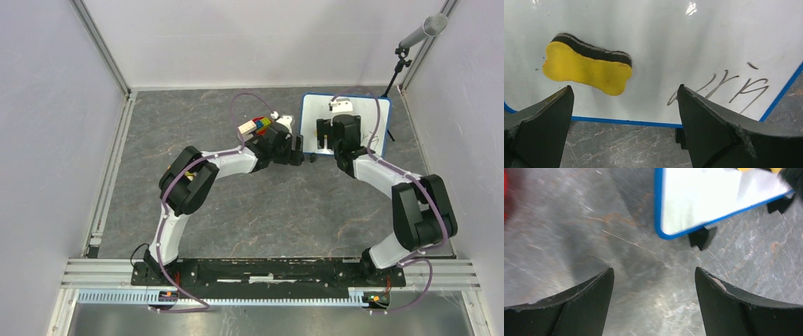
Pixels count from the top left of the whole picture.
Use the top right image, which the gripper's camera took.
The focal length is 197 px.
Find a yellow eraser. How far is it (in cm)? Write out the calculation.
Pixel: (586, 68)
Edges: (545, 51), (628, 79)
Size in the image = √((628 - 545)² + (79 - 51)²) = 88 px
Actual size ≈ 7.2 cm
Depth = focal length × actual size / size in the image = 197 × 7.2 / 88 = 16.1 cm
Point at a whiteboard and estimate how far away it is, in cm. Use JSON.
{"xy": [663, 13], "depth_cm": 15.6}
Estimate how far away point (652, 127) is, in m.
0.252
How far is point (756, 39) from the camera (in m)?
0.172
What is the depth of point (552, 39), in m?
0.166
